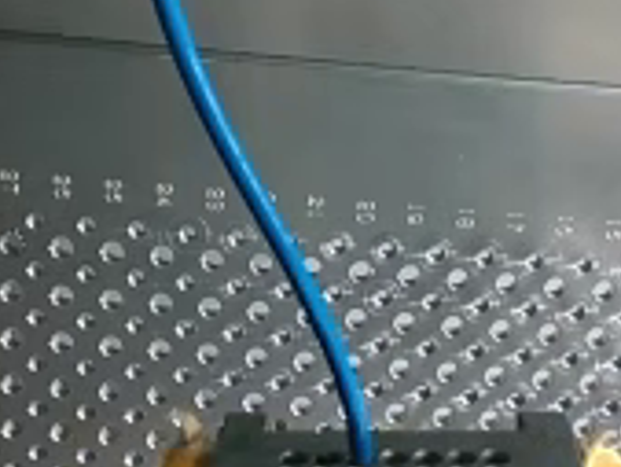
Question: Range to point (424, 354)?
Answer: 453mm

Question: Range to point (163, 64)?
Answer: 432mm

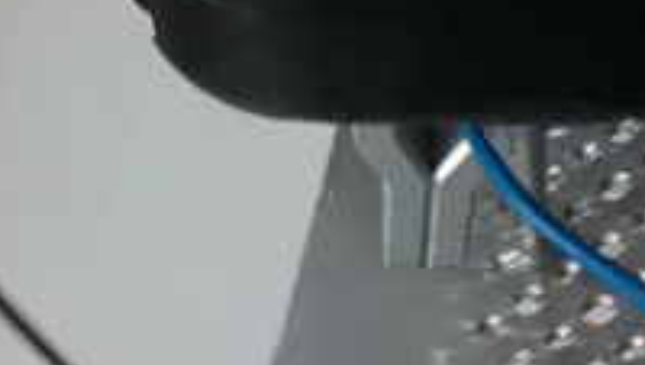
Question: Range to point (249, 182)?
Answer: 342mm

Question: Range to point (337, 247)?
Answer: 310mm

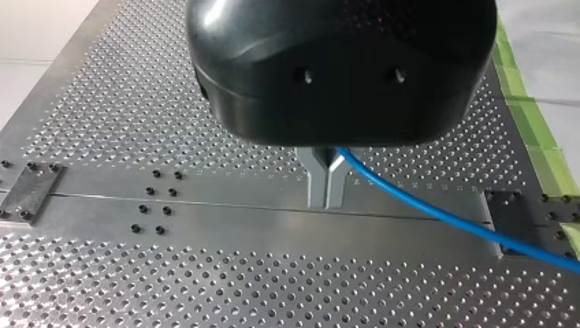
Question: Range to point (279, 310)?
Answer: 453mm

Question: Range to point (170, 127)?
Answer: 637mm

